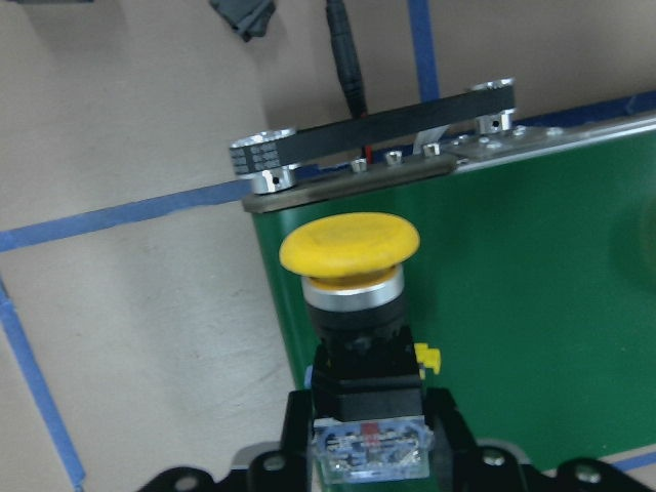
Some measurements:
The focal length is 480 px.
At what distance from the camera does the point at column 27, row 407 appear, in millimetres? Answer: 267 millimetres
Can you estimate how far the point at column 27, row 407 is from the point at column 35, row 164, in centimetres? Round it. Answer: 14 centimetres
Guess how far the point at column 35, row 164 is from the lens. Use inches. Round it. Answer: 9 inches
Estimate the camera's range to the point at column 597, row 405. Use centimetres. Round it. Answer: 22 centimetres
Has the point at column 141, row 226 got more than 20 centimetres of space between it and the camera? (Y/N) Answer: Y
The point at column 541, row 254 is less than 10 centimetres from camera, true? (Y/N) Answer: N
